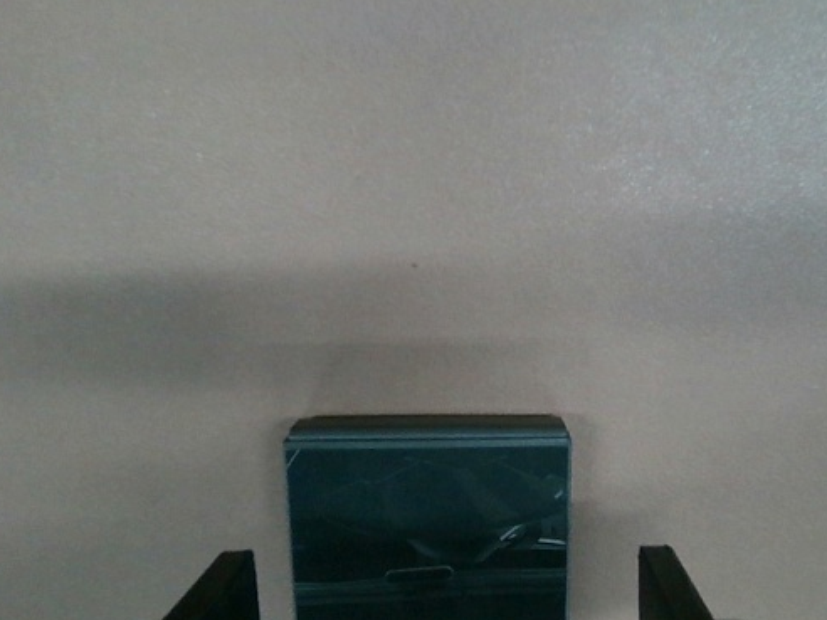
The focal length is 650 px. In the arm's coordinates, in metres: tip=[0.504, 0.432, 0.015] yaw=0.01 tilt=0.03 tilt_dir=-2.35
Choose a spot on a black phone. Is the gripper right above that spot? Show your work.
Black phone: at (429, 491)
Spot straight below the gripper: (448, 560)
Error right in the image: about -0.004 m
Error up in the image: about 0.019 m
Image right, in the arm's axes = (cos(yaw), sin(yaw)) = (cos(0.01), sin(0.01)) = (1.000, 0.010)
Image up, in the arm's axes = (-sin(yaw), cos(yaw)) = (-0.010, 1.000)
Move = error right * image right + error up * image up = -0.004 * (1.000, 0.010) + 0.019 * (-0.010, 1.000) = (-0.004, 0.019) m
Goal = tip + move = (0.504, 0.432) + (-0.004, 0.019) = (0.500, 0.451) m
Distance to move = sqrt((-0.004)^2 + 0.019^2) = 0.019 m
Lined up (within 0.02 m)? 0.019 < 0.02, so yes
